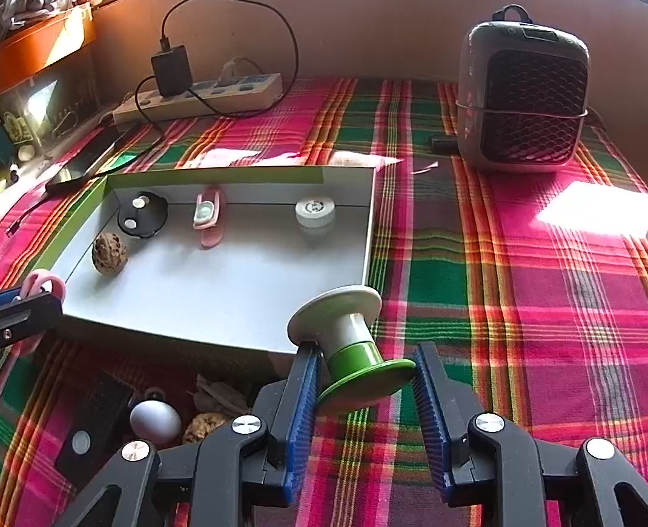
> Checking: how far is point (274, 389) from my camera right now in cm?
9.8
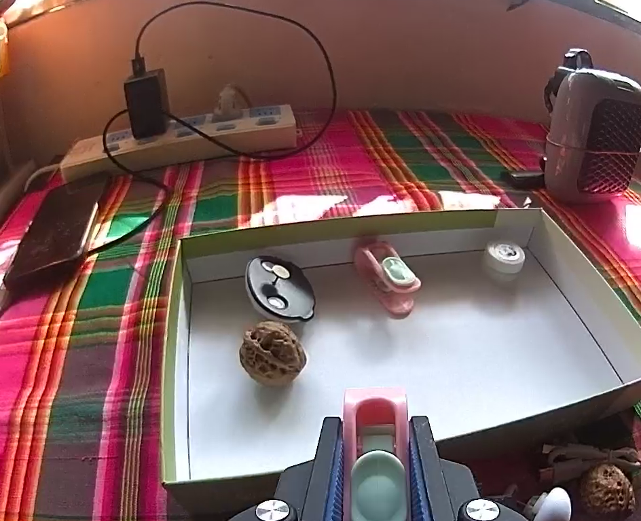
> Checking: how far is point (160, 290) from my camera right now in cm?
25.3
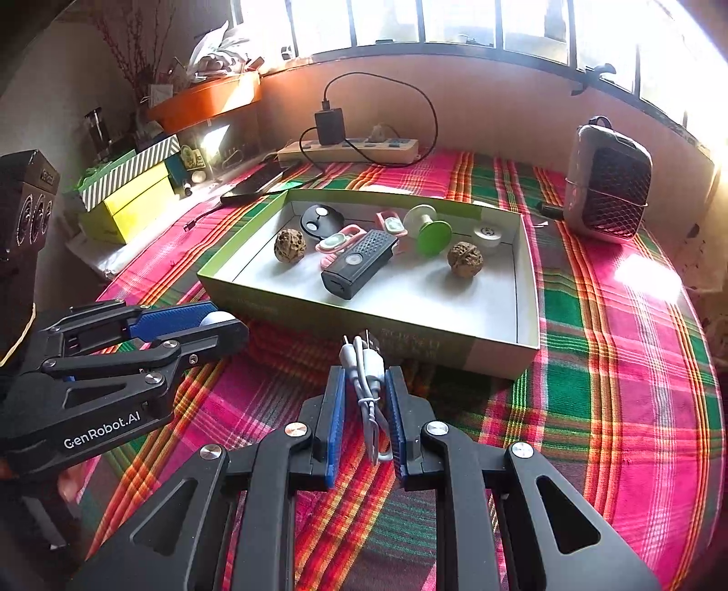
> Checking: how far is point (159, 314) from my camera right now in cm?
13.0
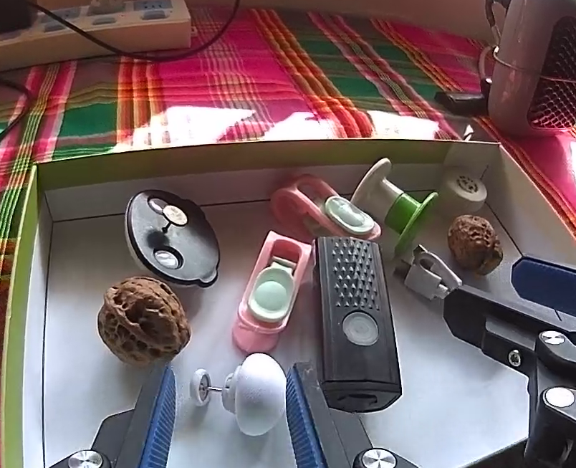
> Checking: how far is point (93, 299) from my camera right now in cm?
16.0
